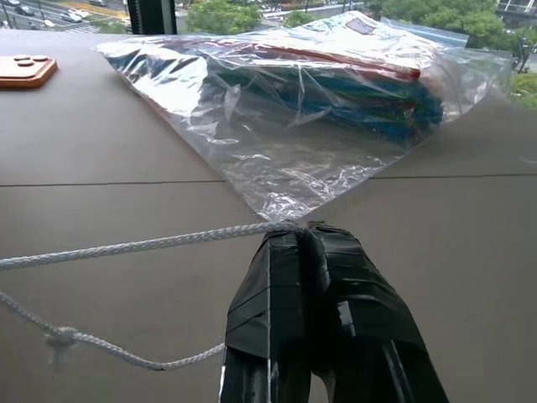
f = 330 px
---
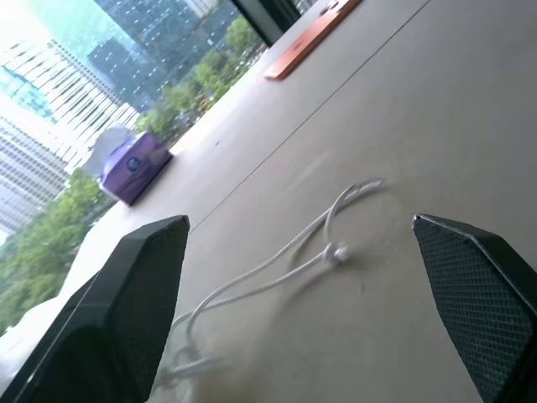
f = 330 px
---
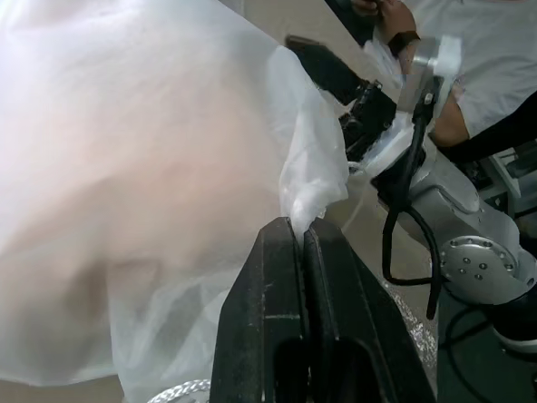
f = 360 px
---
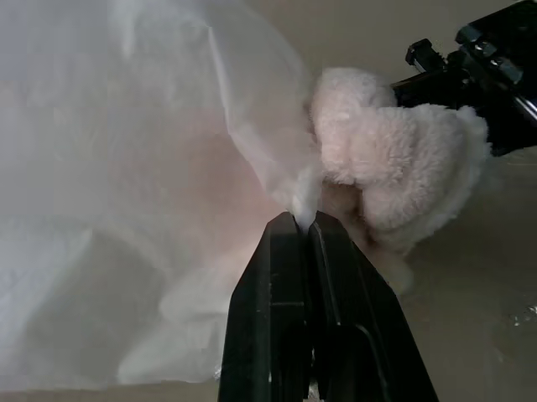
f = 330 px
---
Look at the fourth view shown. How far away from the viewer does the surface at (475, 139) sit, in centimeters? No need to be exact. 10 cm
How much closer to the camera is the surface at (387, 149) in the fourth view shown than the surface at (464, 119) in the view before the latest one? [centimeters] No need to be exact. 76 cm
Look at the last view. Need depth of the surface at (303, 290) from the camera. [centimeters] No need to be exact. 6 cm
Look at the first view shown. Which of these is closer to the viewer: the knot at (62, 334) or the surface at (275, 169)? the knot at (62, 334)
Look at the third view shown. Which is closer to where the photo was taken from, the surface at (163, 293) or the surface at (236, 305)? the surface at (236, 305)
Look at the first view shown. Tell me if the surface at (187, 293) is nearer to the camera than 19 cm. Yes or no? yes
